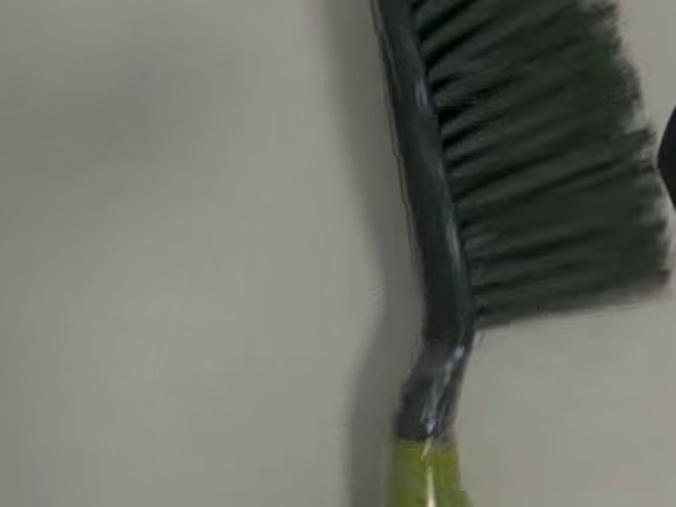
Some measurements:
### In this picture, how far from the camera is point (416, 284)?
33.5 cm

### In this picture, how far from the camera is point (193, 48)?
34.8 cm

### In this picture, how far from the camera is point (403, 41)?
30.7 cm

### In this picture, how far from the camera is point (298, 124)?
34.3 cm

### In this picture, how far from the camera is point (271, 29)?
34.6 cm

